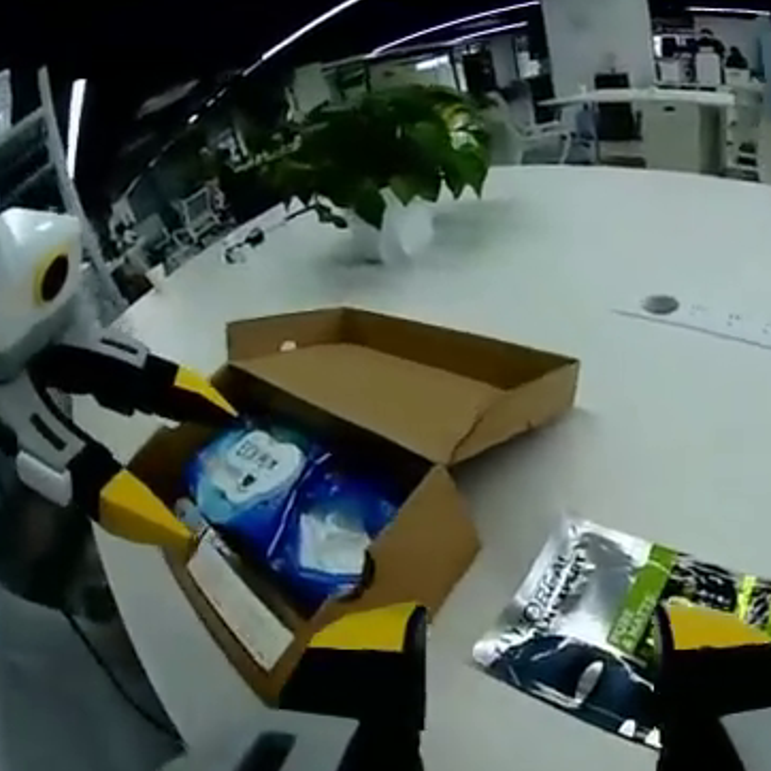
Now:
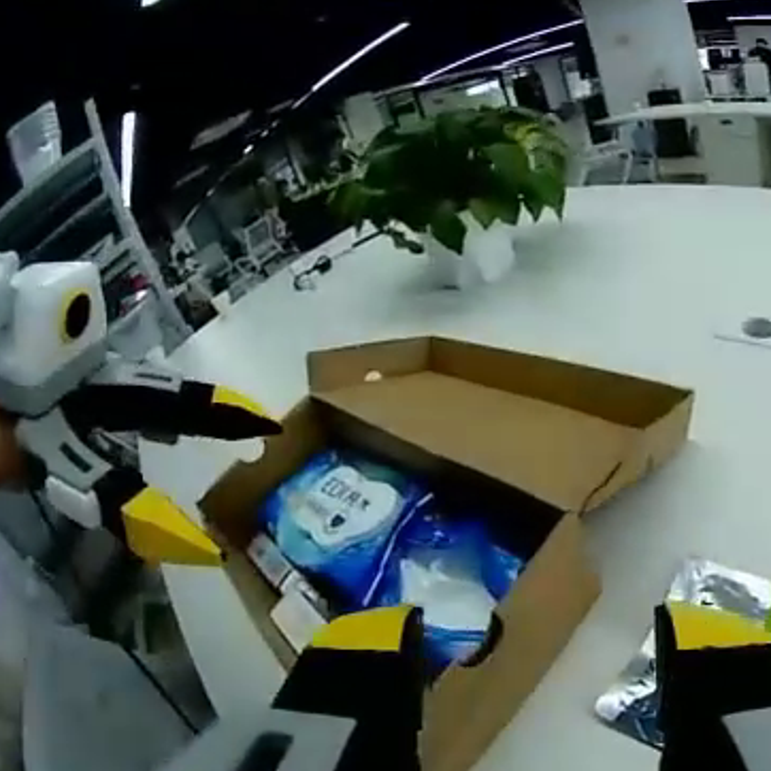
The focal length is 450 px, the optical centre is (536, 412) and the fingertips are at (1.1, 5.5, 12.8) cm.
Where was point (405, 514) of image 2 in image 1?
[305, 471]
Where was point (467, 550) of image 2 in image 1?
[358, 504]
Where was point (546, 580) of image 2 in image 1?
[420, 528]
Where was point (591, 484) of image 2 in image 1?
[457, 437]
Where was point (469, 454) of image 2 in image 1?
[362, 415]
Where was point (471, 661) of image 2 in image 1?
[347, 598]
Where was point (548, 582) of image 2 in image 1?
[422, 530]
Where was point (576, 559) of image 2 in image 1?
[453, 511]
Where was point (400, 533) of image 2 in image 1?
[301, 489]
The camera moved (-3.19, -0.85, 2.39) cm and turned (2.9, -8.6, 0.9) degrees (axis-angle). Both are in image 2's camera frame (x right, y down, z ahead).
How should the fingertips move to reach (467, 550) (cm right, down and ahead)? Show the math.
In image 1: (358, 504)
Lens distortion: too large to triangulate
Depth ~ 25.9 cm
Right of the camera ~ -4.2 cm
Down from the camera ~ 8.3 cm
Offset = (right, down, depth) - fingertips = (-4.2, 8.3, 25.9) - (1.1, 5.5, 12.8) = (-5.3, 2.8, 13.1) cm
Would the fingertips close on that exact spot? no
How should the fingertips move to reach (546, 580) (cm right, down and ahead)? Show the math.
In image 1: (420, 528)
Lens distortion: too large to triangulate
Depth ~ 20.4 cm
Right of the camera ~ 0.4 cm
Down from the camera ~ 8.0 cm
Offset = (right, down, depth) - fingertips = (0.4, 8.0, 20.4) - (1.1, 5.5, 12.8) = (-0.7, 2.5, 7.6) cm
Would the fingertips close on that exact spot? no
